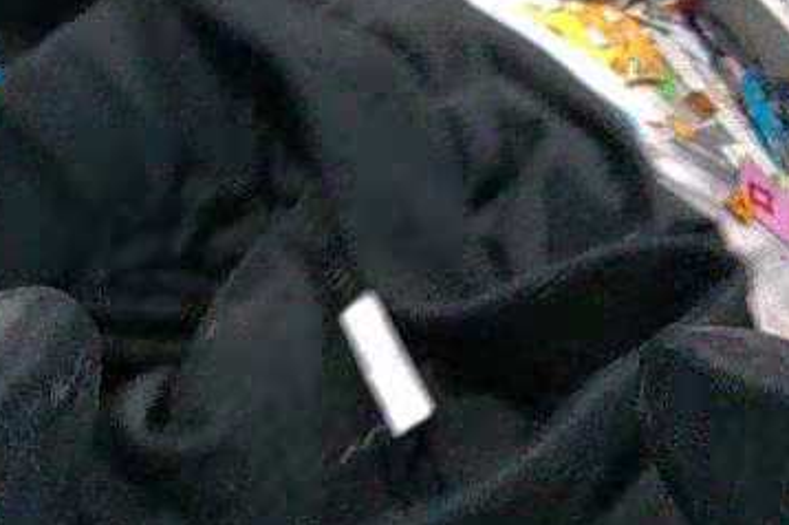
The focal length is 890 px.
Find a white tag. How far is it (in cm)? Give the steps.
Pixel: (384, 365)
Edges: (354, 301), (417, 427)
Size in the image = √((417 − 354)² + (427 − 301)²) = 141 px
Actual size ≈ 3.0 cm
Distance from the camera = focal length × actual size ÷ size in the image = 890 × 3.0 ÷ 141 = 18.9 cm
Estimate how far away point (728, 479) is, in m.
0.087
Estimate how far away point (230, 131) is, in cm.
20.7
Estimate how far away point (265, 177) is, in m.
0.212
